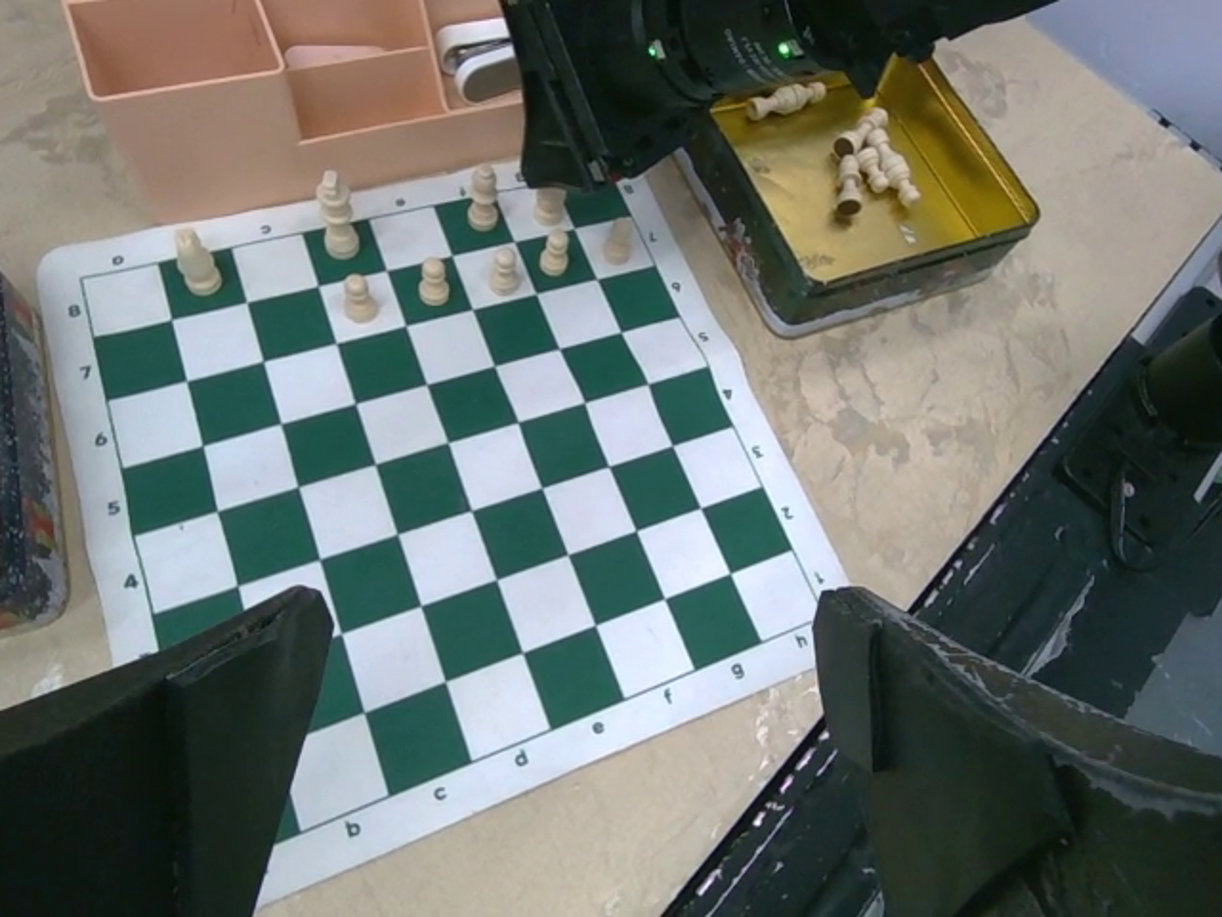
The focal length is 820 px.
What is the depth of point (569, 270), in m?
0.47
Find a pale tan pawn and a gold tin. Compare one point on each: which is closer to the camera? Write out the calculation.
Pale tan pawn: pixel (193, 258), depth: about 40.3 cm
Gold tin: pixel (980, 205), depth: about 51.8 cm
Comparison: 40.3 < 51.8
Closer to the camera: pale tan pawn
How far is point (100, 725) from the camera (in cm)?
8.3
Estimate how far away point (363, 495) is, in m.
0.40
